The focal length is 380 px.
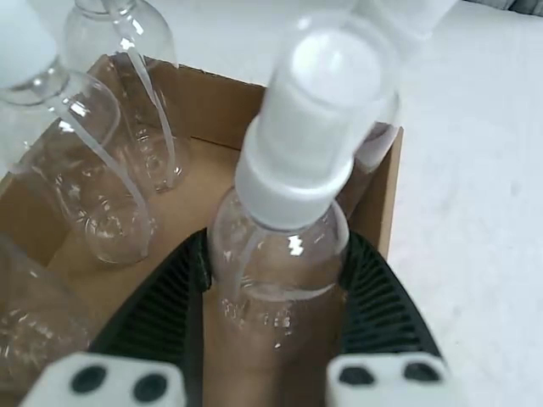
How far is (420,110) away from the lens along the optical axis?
0.858 ft

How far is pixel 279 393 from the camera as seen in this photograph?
16.6 centimetres

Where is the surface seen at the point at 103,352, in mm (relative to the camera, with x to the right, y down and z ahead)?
(-37, 31, 80)

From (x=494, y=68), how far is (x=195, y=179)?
0.238 metres

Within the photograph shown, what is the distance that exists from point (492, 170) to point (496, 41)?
13.5 centimetres

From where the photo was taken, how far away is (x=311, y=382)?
16.7 centimetres

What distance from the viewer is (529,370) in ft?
0.592

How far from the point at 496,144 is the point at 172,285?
233 millimetres

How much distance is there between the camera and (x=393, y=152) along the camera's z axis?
0.583ft

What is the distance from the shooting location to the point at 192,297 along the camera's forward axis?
106 millimetres

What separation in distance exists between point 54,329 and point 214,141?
0.126 meters

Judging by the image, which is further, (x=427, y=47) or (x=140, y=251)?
(x=427, y=47)

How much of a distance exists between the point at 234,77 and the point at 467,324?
20.8cm

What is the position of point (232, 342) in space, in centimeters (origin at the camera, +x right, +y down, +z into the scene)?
(-2.2, 6.1, 16.9)

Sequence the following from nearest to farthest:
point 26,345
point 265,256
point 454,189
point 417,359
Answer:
point 417,359, point 265,256, point 26,345, point 454,189

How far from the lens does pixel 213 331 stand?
0.177 m

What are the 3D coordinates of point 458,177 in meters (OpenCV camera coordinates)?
(0.109, -0.016, 0.235)

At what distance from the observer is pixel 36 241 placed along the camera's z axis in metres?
0.174

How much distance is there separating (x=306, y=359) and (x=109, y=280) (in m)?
0.101

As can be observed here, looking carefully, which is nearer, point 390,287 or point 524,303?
point 390,287

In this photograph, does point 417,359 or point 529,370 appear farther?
point 529,370

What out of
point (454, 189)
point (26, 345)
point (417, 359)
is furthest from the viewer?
point (454, 189)

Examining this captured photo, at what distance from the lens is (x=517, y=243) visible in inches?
8.46
